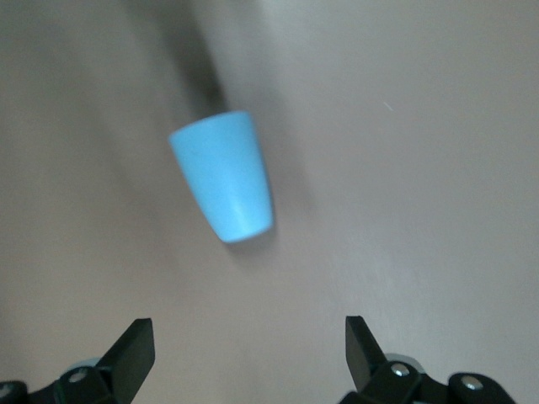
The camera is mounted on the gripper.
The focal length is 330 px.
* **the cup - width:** 2.8 inches
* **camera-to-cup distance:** 11.0 inches
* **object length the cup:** 4.5 inches
